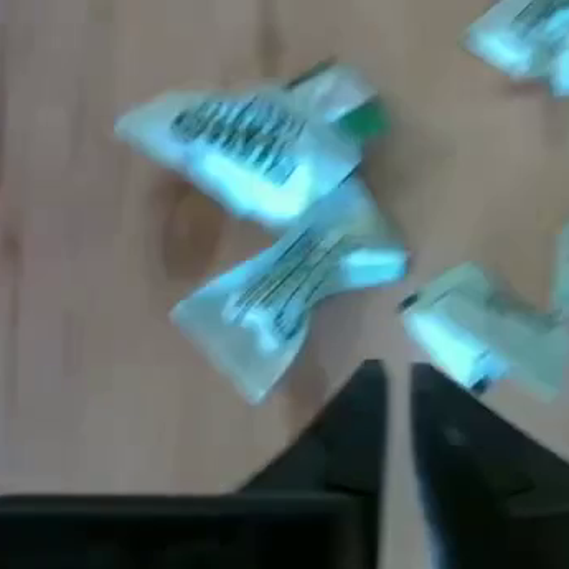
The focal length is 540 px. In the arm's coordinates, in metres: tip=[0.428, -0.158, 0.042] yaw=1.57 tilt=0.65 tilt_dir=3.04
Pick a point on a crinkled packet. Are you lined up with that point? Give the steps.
Crinkled packet: pixel (338, 253)
Spot straight below the gripper: (383, 409)
Error right in the image ≈ -0.013 m
Error up in the image ≈ 0.042 m
Image right, in the arm's axes = (cos(yaw), sin(yaw)) = (cos(1.57), sin(1.57)) = (0.001, 1.000)
Image up, in the arm's axes = (-sin(yaw), cos(yaw)) = (-1.000, 0.001)
Move = error right × image right + error up × image up = -0.013 × (0.001, 1.000) + 0.042 × (-1.000, 0.001) = (-0.042, -0.013) m
Target = tip + move = (0.428, -0.158) + (-0.042, -0.013) = (0.386, -0.171) m
Length of the move = √((-0.042)² + (-0.013)²) = 0.044 m
Lined up (within 0.02 m)? 0.044 ≥ 0.02, so no
